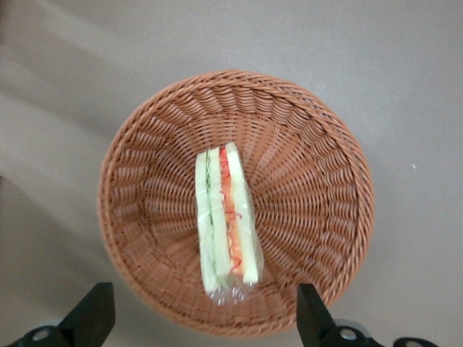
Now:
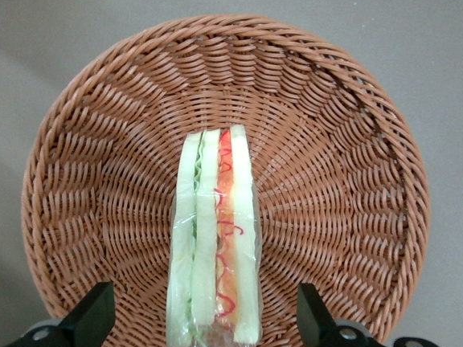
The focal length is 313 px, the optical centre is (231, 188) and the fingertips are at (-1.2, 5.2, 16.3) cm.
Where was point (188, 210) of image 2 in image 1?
[205, 208]
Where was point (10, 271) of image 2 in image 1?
[95, 265]
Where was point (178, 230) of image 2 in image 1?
[200, 222]
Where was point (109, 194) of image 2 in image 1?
[152, 203]
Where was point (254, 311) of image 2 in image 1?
[253, 263]
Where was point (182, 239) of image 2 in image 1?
[204, 227]
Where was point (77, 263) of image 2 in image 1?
[140, 253]
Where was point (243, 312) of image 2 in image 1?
[246, 264]
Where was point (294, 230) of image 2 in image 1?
[284, 207]
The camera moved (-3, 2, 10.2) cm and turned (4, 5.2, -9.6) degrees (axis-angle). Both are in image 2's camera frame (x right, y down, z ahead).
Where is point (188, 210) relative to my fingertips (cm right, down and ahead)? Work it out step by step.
Match in image 1: (205, 208)
Lens distortion: small
Corrected for the turn = (205, 208) rotated by (-4, -5.2, 9.6) degrees = (171, 223)
Parallax in x = 171 - 188 = -17 px
Pixels from centre = 171 - 231 = -60 px
Depth = (focal length * move right - pixels from centre * move ahead) / parallax = (313 * (-3) - (-60) * 10.2) / (-17) = (-939 - (-612)) / (-17) = -327 / (-17) = 19.2 cm
Right of the camera = (x - centre x) * depth / focal length = (188 - 231) * 19.2 / 313 = -2.6 cm
Down from the camera = (y - centre y) * depth / focal length = (210 - 188) * 19.2 / 313 = 1.3 cm
From the fingertips = (right, down, depth) - fingertips = (-2.6, 1.3, 19.2) - (-1.2, 5.2, 16.3) = (-1.4, -3.9, 2.9) cm
Between the fingers? no
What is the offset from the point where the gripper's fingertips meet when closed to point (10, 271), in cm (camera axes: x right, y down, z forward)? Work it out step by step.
Match in image 1: (95, 265)
Lens distortion: small
Corrected for the turn = (95, 265) rotated by (-4, -5.2, 9.6) degrees = (43, 265)
Parallax in x = 43 - 10 = 33 px
Pixels from centre = 43 - 231 = -188 px
Depth = (focal length * move right - pixels from centre * move ahead) / parallax = (313 * (-3) - (-188) * 10.2) / 33 = (-939 - (-1917.6)) / 33 = 978.6 / 33 = 29.7 cm
Right of the camera: about -21.1 cm
Down from the camera: about 8.0 cm
From the fingertips = (right, down, depth) - fingertips = (-21.1, 8.0, 29.7) - (-1.2, 5.2, 16.3) = (-19.9, 2.8, 13.4) cm
Between the fingers? no
